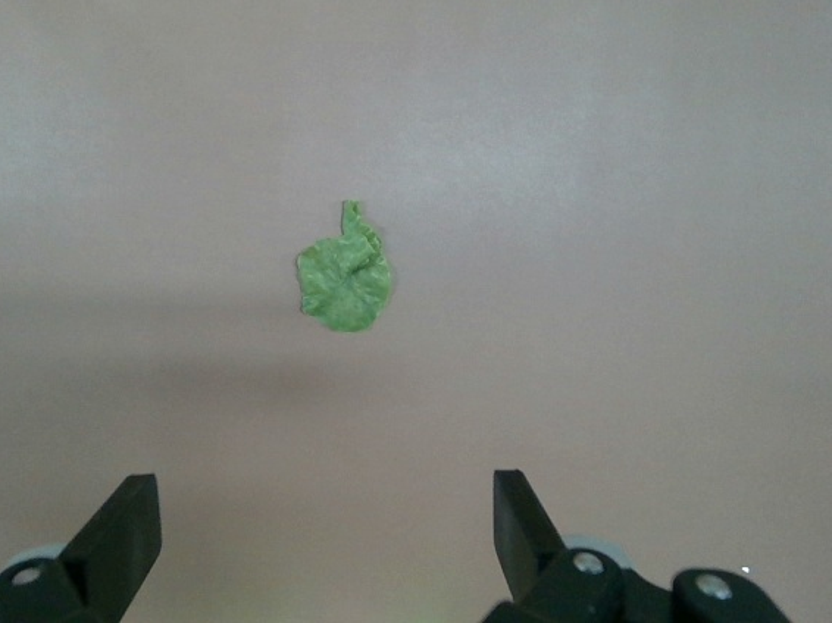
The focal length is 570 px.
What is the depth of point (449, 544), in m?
0.679
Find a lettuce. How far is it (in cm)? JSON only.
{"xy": [347, 278], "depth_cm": 63.9}
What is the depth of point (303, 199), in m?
0.632
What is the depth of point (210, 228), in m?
0.639
